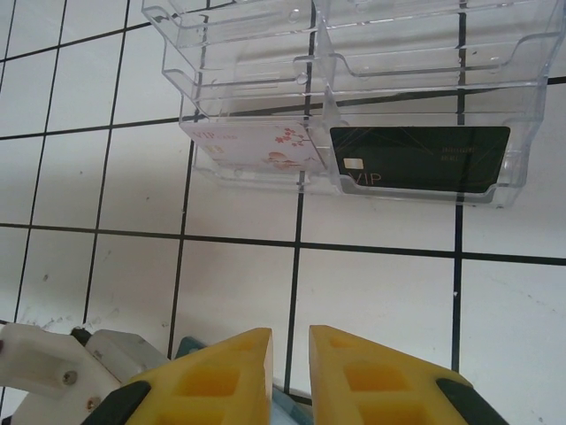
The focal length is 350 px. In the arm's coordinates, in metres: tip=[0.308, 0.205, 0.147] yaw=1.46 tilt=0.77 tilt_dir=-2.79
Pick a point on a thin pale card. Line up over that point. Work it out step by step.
Thin pale card: pixel (281, 148)
Spot straight below the gripper: (377, 312)
Offset right in the image ~ -0.046 m
Offset up in the image ~ 0.103 m
Image right, in the arm's axes = (cos(yaw), sin(yaw)) = (cos(1.46), sin(1.46)) = (0.111, 0.994)
Image up, in the arm's axes = (-sin(yaw), cos(yaw)) = (-0.994, 0.111)
Move = offset right * image right + offset up * image up = -0.046 * (0.111, 0.994) + 0.103 * (-0.994, 0.111) = (-0.107, -0.034) m
Goal = tip + move = (0.308, 0.205) + (-0.107, -0.034) = (0.201, 0.171) m
Distance to move = sqrt((-0.107)**2 + (-0.034)**2) = 0.112 m
Already lined up (within 0.02 m)? 0.112 >= 0.02, so no
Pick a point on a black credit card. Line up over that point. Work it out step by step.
Black credit card: pixel (423, 158)
Spot straight below the gripper: (377, 312)
Offset right in the image ~ 0.035 m
Offset up in the image ~ 0.081 m
Image right, in the arm's axes = (cos(yaw), sin(yaw)) = (cos(1.46), sin(1.46)) = (0.111, 0.994)
Image up, in the arm's axes = (-sin(yaw), cos(yaw)) = (-0.994, 0.111)
Move = offset right * image right + offset up * image up = 0.035 * (0.111, 0.994) + 0.081 * (-0.994, 0.111) = (-0.077, 0.044) m
Goal = tip + move = (0.308, 0.205) + (-0.077, 0.044) = (0.231, 0.249) m
Distance to move = sqrt((-0.077)**2 + 0.044**2) = 0.089 m
Already lined up (within 0.02 m)? 0.089 >= 0.02, so no
